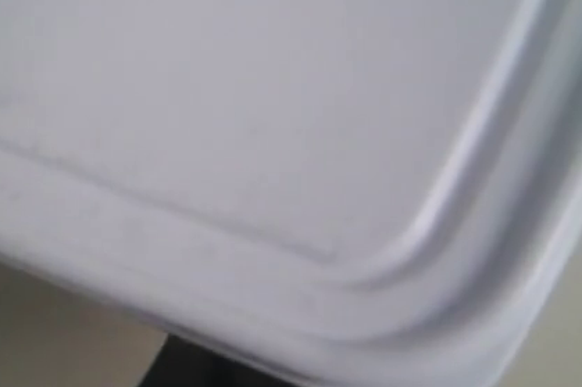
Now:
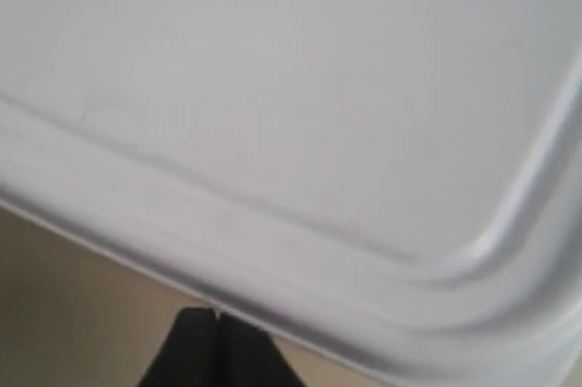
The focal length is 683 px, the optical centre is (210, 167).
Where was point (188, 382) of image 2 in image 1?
on the gripper
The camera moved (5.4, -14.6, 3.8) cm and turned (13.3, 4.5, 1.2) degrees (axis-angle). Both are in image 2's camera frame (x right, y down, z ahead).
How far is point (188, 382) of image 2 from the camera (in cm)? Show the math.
In image 1: it moves with the camera, so can't triangulate
Estimated depth: about 9.0 cm
